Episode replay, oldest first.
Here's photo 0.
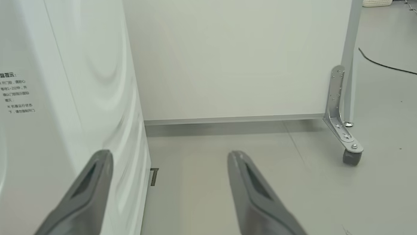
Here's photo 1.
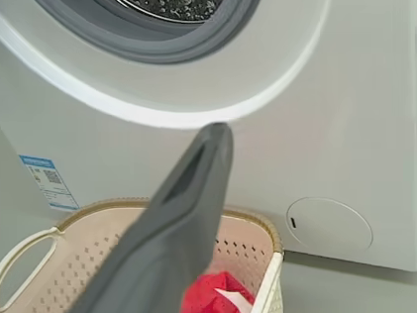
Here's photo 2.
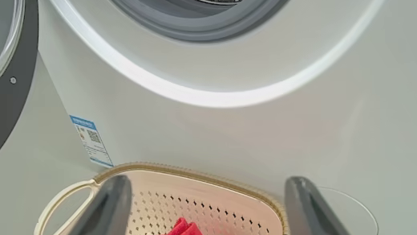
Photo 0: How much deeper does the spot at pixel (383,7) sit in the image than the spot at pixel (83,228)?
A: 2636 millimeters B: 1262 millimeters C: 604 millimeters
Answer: A
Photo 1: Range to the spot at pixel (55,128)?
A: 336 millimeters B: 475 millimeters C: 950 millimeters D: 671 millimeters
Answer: D
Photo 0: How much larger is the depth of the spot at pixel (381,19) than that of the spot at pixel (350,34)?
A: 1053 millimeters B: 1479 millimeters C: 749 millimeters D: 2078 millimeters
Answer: B
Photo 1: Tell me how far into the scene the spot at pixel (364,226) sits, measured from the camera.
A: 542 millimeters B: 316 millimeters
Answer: A
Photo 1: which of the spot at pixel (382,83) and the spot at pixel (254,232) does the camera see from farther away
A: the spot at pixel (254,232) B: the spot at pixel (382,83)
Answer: A
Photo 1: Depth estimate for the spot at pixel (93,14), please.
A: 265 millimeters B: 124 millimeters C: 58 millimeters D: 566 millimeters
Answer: D
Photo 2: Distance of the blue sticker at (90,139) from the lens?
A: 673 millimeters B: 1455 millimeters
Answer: A
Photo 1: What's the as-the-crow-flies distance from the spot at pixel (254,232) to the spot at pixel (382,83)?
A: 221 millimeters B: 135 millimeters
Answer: A
